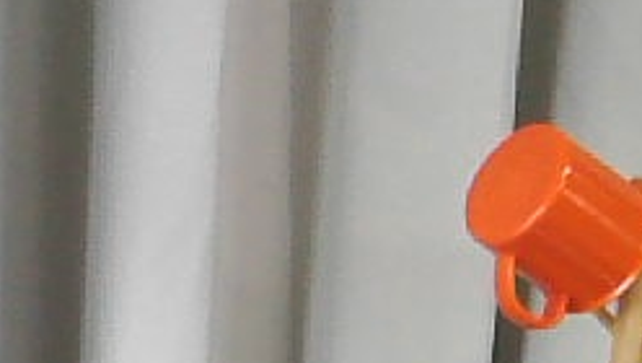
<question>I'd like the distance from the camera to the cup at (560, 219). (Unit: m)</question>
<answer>Roughly 0.570 m.</answer>
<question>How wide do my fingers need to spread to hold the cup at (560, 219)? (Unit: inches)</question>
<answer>Roughly 3.5 in.</answer>
